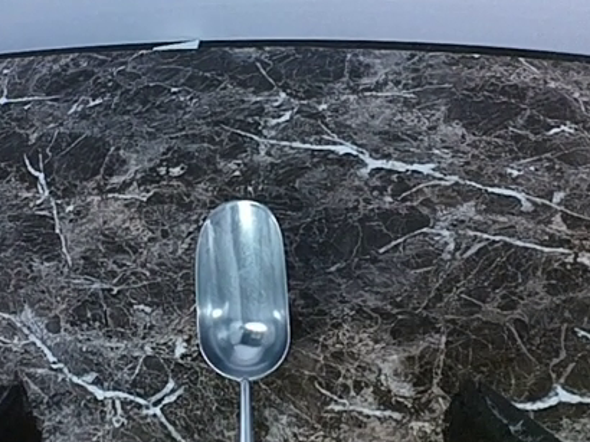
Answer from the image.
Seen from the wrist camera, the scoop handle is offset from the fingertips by 0.1 inches right.
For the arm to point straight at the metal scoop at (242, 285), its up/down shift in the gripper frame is 4.5 inches down.
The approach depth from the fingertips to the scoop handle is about 4.2 inches.
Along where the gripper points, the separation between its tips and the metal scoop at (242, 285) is 7.2 inches.
